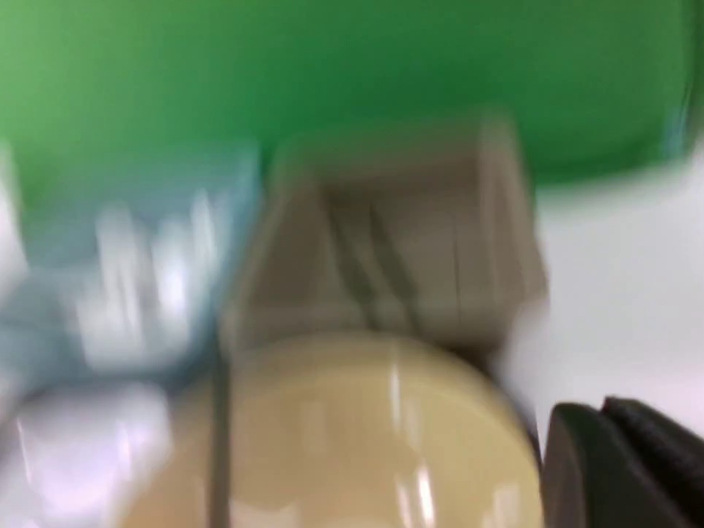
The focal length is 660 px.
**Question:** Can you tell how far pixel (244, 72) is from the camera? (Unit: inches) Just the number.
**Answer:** 24.5

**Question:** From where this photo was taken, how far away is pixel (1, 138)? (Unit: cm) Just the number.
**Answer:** 68.9

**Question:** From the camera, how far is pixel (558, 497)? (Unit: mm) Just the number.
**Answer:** 95

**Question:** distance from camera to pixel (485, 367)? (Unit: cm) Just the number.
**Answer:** 48.5

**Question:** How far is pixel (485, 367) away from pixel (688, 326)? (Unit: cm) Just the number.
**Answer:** 14.7

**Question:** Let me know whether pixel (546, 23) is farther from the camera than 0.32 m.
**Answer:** yep

